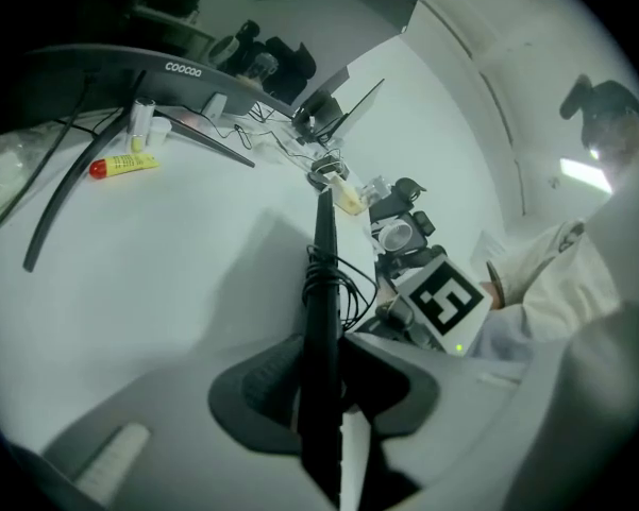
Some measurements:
Is point [299, 145] nearer than 1m to the camera or not? Return JSON. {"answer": true}
Need to know the nearer one: point [415, 186] or point [393, 125]. Return JSON. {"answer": "point [415, 186]"}
How far back from the lens is point [322, 176] (metres)? Return JSON. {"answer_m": 0.481}
